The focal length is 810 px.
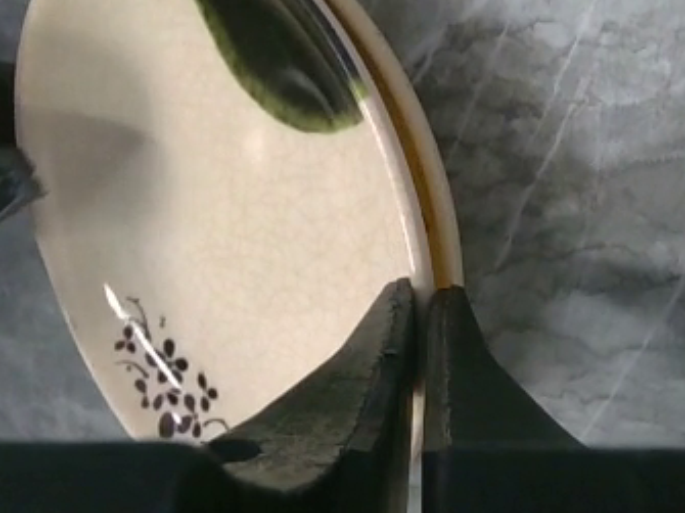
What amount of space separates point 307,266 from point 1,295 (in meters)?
0.179

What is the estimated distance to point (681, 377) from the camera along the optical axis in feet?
0.485

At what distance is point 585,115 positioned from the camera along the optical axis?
0.144 metres

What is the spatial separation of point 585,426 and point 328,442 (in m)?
0.103

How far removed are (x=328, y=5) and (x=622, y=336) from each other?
85 mm

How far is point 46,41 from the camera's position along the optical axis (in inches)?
8.53

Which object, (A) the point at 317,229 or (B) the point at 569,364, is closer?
(B) the point at 569,364

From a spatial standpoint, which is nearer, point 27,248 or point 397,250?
point 397,250

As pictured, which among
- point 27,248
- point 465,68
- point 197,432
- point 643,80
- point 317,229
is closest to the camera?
point 643,80

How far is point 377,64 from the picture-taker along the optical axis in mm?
143

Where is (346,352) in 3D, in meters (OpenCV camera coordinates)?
(0.001, 0.013, 0.109)

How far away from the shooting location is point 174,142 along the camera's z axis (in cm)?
21.6

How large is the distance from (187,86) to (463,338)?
0.395 ft

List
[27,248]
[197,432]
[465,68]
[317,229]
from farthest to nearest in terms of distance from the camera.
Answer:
[27,248] → [197,432] → [317,229] → [465,68]

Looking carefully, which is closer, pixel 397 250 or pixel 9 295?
pixel 397 250

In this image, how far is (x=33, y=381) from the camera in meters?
0.331

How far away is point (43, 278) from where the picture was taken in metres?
0.301

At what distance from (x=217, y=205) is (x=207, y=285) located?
0.082 ft

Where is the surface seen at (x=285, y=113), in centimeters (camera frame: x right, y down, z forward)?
(-1.3, -3.3, 18.5)

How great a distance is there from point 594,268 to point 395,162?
0.047 meters

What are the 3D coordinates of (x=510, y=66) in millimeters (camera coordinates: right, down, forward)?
(32, -37, 151)

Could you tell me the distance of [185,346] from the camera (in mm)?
238

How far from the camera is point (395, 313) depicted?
0.406 ft
